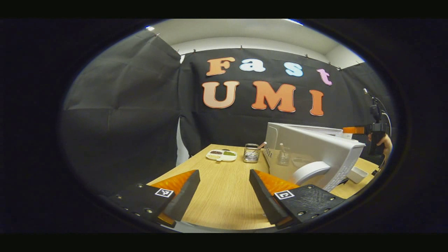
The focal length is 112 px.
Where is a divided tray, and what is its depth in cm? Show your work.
Position in the image: (221, 155)
Endpoints: (206, 155), (237, 156)
Size in the image = sqrt((237 - 206)^2 + (156 - 155)^2) = 31 px
Physical size ≈ 17.8 cm
Distance = focal length * physical size / size in the image = 112 * 17.8 / 31 = 64.3 cm
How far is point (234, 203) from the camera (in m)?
0.242
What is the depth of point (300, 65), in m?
0.729
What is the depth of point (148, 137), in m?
0.714
